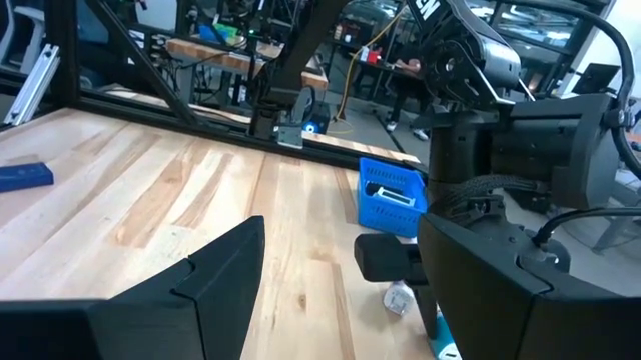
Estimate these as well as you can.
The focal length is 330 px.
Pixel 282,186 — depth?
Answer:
54.6 cm
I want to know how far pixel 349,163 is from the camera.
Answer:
68.1 cm
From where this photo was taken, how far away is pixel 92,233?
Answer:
34.5 cm
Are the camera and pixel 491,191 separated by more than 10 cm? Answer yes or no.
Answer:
yes
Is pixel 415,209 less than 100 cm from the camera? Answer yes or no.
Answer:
yes
